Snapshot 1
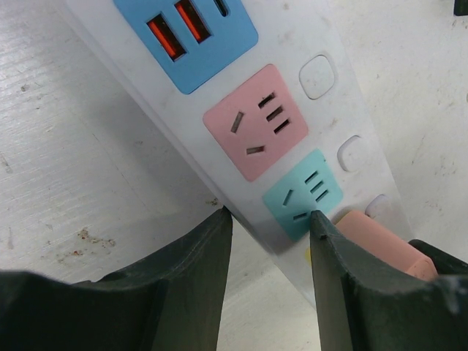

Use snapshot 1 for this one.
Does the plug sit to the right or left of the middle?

right

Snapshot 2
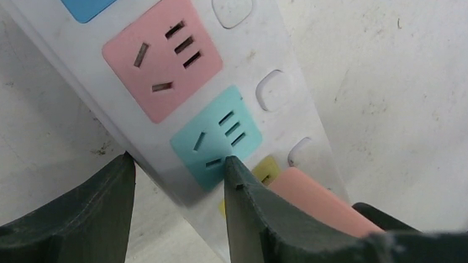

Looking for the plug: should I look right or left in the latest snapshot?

right

